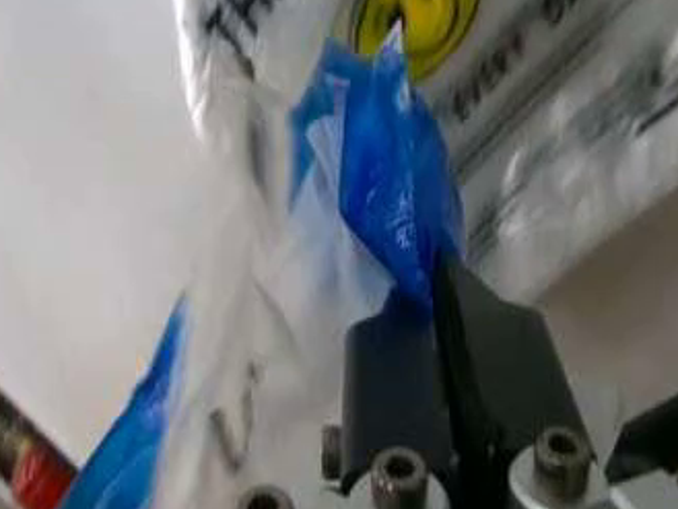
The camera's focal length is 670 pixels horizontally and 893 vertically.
**What depth would a depth sensor at the camera report for pixel (x=559, y=258)? Roughly is fine.**
Roughly 45cm.

**What's the range from the camera to pixel (x=118, y=77)? Roughly is fine.**
60cm or so.

**I want to know how far pixel (x=573, y=238) is from the camera. Roughly is fine.**
Depth: 44cm.

**I'm wondering how far pixel (x=590, y=334) is from pixel (x=674, y=23). Roughly is fine.**
Just about 22cm.

**Depth-wise, how much farther is pixel (x=9, y=225) than pixel (x=518, y=215)? Roughly is fine.**
Something like 32cm.

**What's the depth of pixel (x=590, y=334) in this frame? Roughly is fine.**
Estimated at 52cm.

